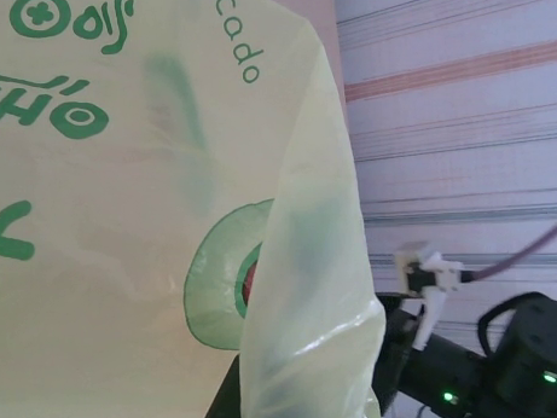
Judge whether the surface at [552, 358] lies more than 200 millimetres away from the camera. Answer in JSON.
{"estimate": true}
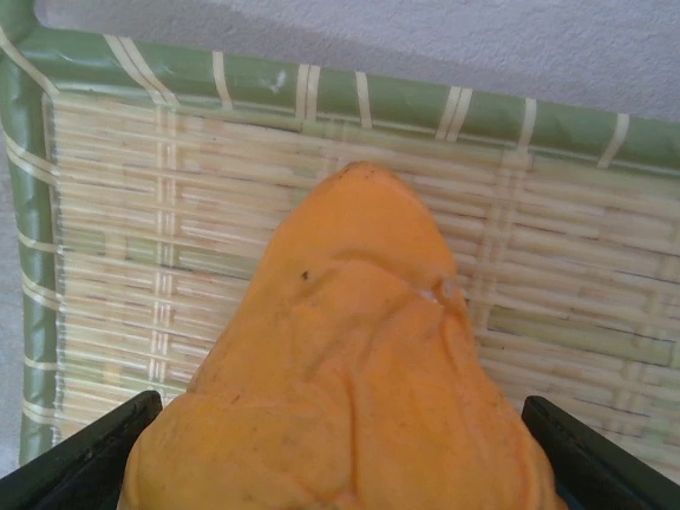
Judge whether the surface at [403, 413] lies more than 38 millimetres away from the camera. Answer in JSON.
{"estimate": true}
